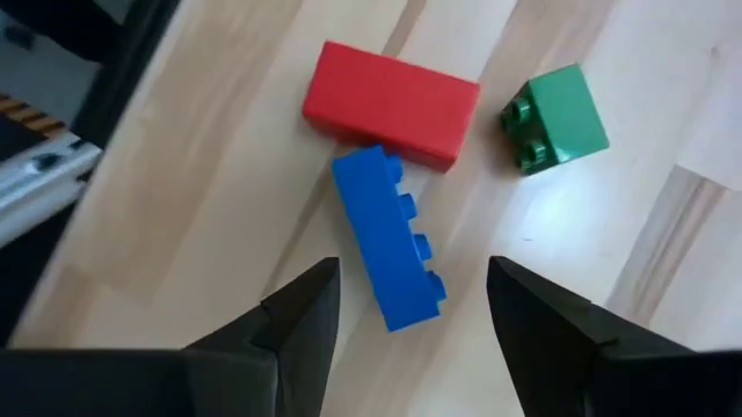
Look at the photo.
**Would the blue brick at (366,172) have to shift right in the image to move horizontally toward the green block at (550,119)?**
yes

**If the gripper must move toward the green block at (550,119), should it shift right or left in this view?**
right

